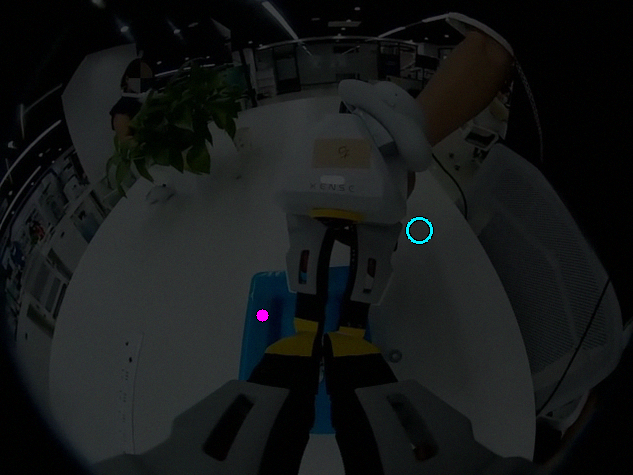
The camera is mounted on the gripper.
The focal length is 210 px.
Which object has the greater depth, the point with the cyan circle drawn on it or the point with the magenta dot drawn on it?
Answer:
the point with the cyan circle drawn on it
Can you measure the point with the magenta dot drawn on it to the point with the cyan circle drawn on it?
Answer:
27.1 cm
